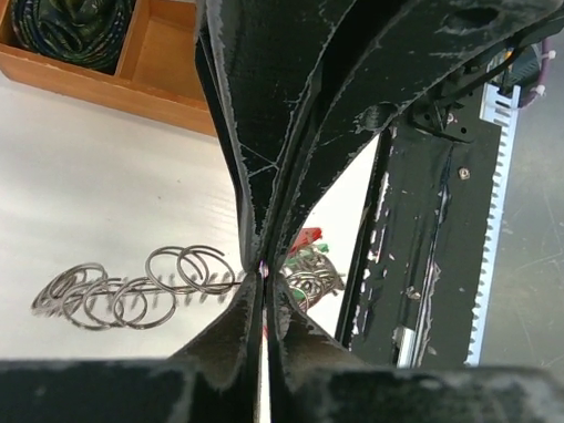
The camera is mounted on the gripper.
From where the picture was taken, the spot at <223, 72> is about 0.076 m away.
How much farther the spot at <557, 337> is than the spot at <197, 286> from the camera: 0.076 m.
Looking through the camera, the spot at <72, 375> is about 0.033 m away.
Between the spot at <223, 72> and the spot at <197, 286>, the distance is 0.283 m.
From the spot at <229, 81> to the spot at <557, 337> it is 0.459 m.
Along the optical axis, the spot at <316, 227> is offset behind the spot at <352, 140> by 0.260 m.
